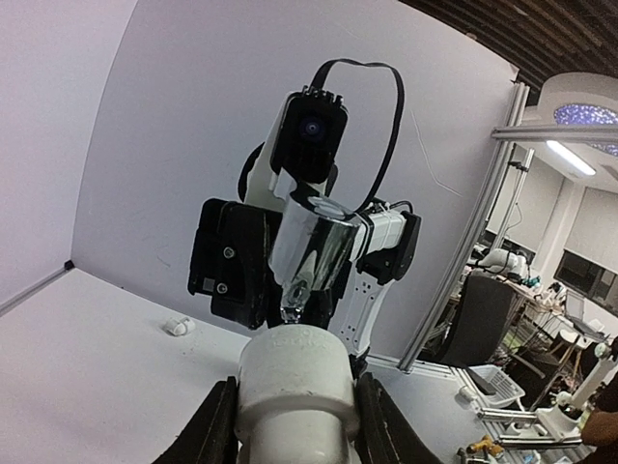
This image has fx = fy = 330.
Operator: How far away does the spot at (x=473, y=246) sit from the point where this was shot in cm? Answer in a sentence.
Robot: Seen from the camera, the spot at (x=473, y=246) lies at a depth of 80 centimeters.
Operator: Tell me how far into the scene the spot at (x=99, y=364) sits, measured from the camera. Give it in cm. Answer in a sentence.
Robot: Measured from the camera, the spot at (x=99, y=364) is 53 centimeters away.
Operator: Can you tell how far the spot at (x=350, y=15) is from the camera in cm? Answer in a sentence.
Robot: In this image, the depth of the spot at (x=350, y=15) is roughly 68 centimeters.
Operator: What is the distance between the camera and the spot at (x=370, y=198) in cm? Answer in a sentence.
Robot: Seen from the camera, the spot at (x=370, y=198) lies at a depth of 76 centimeters.
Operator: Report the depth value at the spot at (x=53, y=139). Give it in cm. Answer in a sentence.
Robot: The camera's distance to the spot at (x=53, y=139) comes out to 59 centimeters.
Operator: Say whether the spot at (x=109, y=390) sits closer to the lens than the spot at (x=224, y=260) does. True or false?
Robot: False
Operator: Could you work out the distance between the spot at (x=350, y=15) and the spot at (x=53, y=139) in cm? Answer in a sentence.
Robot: A straight line from the spot at (x=350, y=15) to the spot at (x=53, y=139) would be 76 centimeters long.
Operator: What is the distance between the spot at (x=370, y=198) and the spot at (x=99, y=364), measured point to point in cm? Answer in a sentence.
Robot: The Euclidean distance from the spot at (x=370, y=198) to the spot at (x=99, y=364) measures 69 centimeters.
